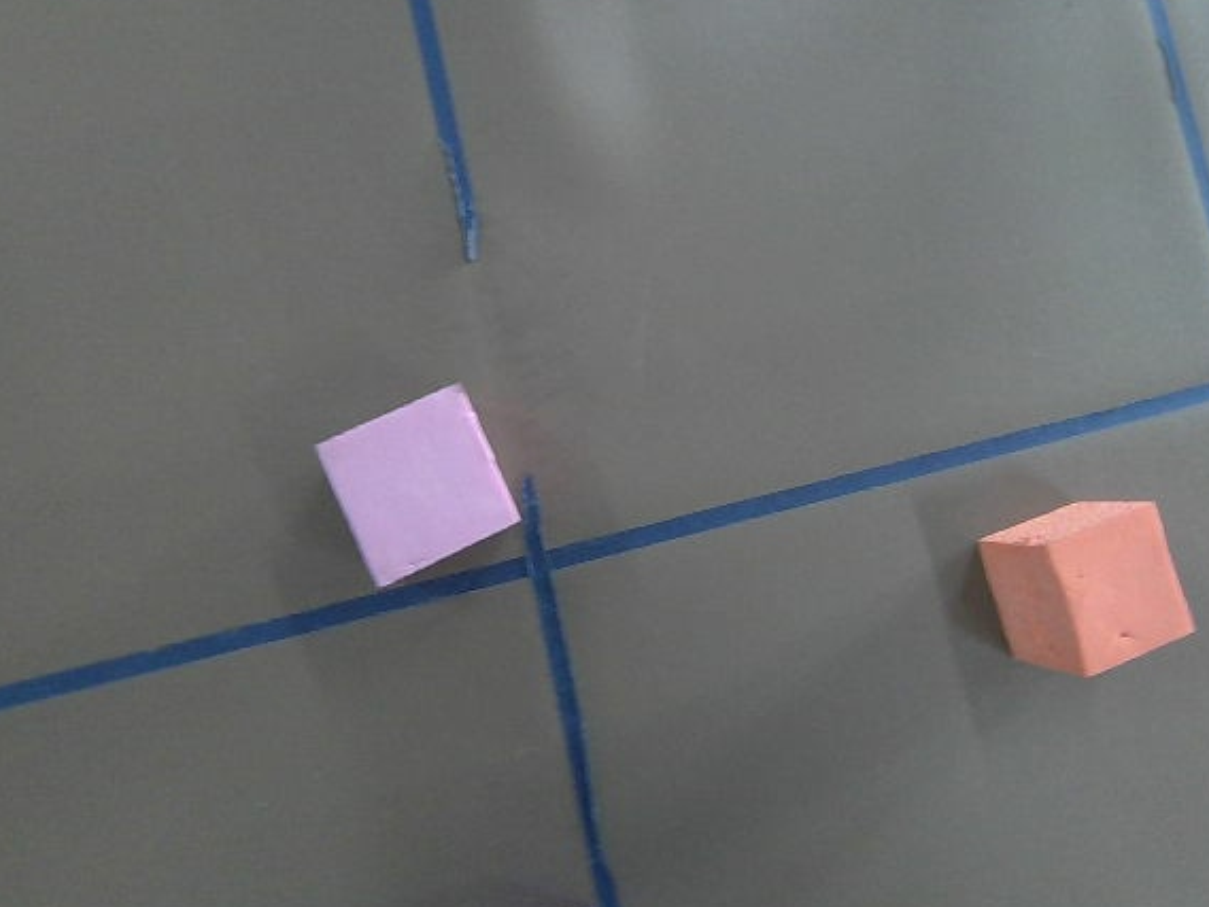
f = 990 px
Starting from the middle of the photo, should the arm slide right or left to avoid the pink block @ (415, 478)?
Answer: right
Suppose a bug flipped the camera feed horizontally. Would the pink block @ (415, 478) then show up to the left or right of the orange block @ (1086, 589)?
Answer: right
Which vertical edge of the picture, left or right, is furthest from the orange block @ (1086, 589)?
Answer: left
